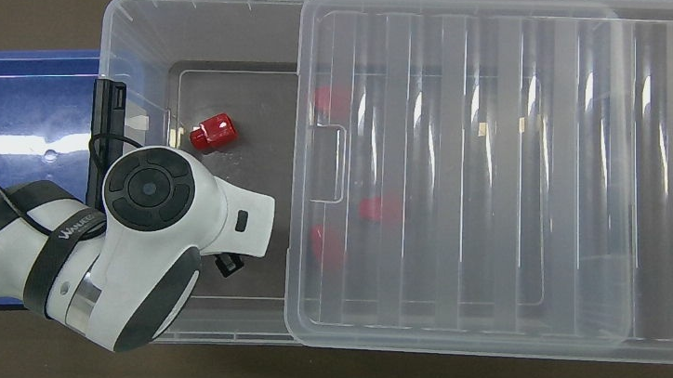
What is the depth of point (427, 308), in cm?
66.6
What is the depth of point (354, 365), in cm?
83.7
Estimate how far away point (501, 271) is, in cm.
67.0
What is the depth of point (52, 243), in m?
0.512
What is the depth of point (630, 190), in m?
0.676
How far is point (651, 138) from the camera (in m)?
0.753
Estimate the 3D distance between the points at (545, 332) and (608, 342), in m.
0.064
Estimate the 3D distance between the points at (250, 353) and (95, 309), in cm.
35.4
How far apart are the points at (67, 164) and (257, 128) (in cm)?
25.8
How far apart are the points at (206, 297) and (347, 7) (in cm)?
41.4
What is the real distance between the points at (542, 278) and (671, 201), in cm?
16.3
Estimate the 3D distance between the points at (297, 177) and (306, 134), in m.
0.048
